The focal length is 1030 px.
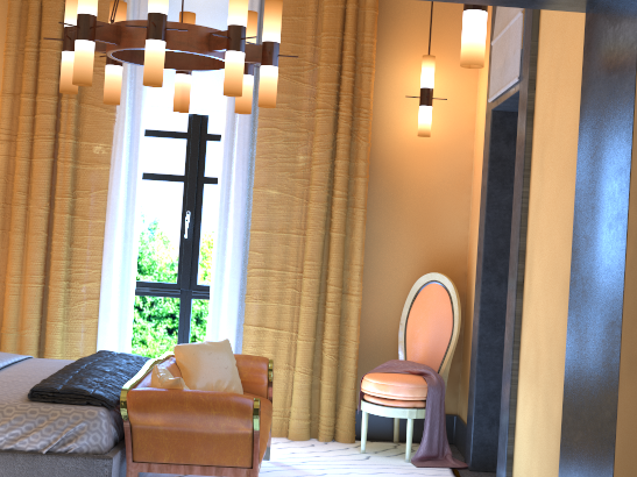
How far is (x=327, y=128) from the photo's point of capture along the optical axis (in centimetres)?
672

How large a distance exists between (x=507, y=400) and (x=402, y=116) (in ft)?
8.11

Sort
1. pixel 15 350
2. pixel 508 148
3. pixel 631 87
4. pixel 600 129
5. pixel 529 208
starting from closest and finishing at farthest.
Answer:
pixel 631 87 → pixel 600 129 → pixel 529 208 → pixel 508 148 → pixel 15 350

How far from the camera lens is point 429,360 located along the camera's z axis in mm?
6631

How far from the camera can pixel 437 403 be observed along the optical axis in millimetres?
6313

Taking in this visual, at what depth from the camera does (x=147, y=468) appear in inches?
182

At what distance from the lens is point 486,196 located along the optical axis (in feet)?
20.1

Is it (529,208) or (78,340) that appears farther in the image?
(78,340)

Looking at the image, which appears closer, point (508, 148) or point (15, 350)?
point (508, 148)

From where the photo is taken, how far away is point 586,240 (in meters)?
3.10

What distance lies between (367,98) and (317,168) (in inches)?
22.2

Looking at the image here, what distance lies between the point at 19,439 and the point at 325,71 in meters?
3.24

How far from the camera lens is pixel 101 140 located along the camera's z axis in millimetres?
6775

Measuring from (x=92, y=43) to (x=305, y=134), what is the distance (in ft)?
7.60

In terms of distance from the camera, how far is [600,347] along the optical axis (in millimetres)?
2879

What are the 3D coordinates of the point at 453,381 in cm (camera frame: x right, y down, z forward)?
(91, 96, 694)

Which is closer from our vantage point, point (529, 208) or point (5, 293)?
point (529, 208)

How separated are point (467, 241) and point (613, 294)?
13.7ft

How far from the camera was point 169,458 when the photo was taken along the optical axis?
4.63m

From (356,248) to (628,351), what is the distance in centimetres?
416

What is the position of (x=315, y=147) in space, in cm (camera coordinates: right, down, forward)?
(-2, -60, 673)

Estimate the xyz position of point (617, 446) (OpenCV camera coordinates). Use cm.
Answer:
(78, 54, 267)

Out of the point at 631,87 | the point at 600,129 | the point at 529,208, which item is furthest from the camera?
the point at 529,208
